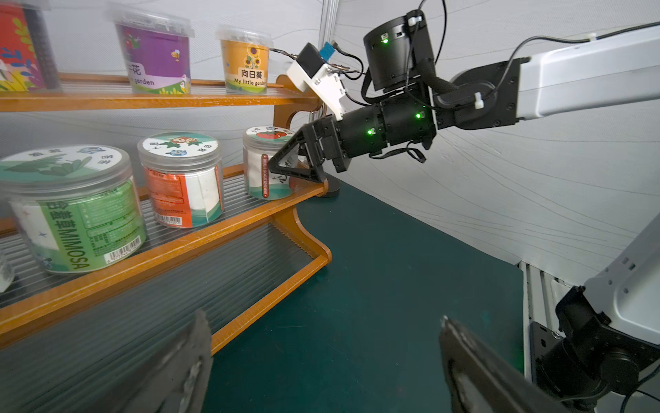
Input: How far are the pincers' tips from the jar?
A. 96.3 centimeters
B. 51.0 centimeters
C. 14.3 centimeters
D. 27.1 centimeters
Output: D.
